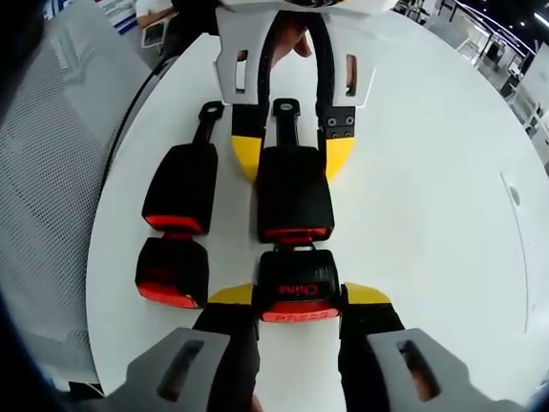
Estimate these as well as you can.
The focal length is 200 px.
What's the distance to the spot at pixel (420, 131) from the camera position? No need to be exact. Say it as you would aloud.
Answer:
Nineteen centimetres
how far away is the spot at pixel (278, 46) from the spot at pixel (363, 162)
No need to be exact. Say it as you would aloud.
Answer:
Thirteen centimetres
I'm trying to figure out if the spot at pixel (147, 336) or the spot at pixel (379, 195) is closer to the camera. Which?
Answer:
The spot at pixel (147, 336)
Give me the range from the camera to the spot at pixel (278, 46). No need to be exact. Say it as you would aloud.
Answer:
Eleven centimetres
